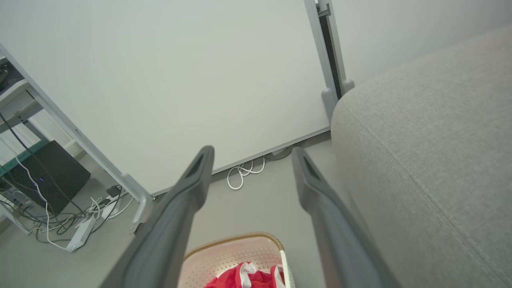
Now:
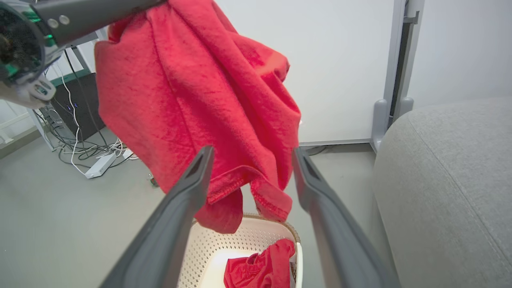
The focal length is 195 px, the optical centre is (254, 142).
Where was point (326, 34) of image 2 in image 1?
[255, 46]
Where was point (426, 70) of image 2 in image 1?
[354, 52]
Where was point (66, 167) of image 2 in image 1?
[45, 246]
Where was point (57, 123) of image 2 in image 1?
[26, 203]
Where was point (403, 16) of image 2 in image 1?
[316, 11]
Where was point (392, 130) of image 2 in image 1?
[334, 115]
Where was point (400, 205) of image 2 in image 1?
[357, 183]
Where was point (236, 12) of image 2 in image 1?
[166, 49]
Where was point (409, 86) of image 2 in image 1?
[345, 70]
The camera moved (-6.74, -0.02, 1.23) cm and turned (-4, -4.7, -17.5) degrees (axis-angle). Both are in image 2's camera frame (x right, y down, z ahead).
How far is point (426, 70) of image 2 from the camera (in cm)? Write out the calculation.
In image 1: (354, 52)
Lens distortion: too large to triangulate
Depth by eye ≈ 58.7 cm
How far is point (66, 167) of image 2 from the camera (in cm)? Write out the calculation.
In image 1: (45, 246)
Lens distortion: too large to triangulate
Depth by eye ≈ 128.3 cm
